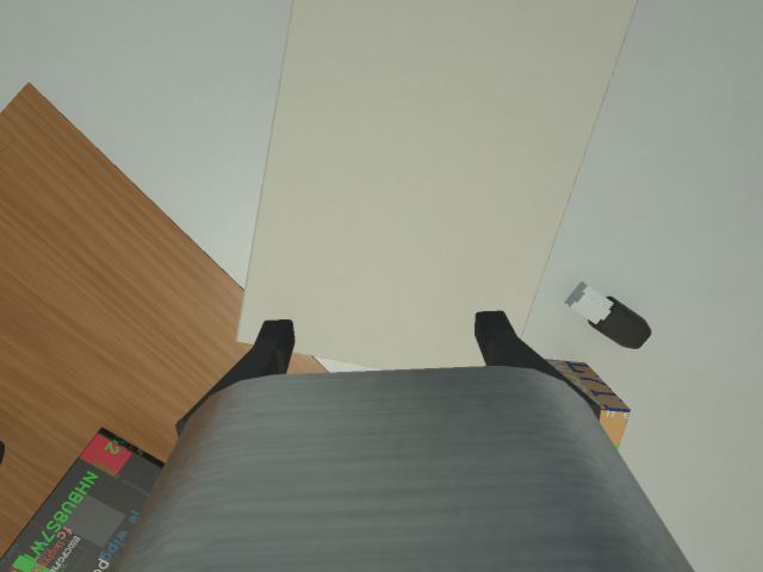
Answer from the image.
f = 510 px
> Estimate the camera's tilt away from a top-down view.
roughly 18 deg
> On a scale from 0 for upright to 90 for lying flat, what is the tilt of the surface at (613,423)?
roughly 90 deg
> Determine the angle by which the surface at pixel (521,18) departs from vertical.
roughly 90 deg
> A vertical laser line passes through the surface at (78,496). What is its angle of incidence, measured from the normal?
roughly 26 deg
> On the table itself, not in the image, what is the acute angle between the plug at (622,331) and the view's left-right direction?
roughly 34 deg
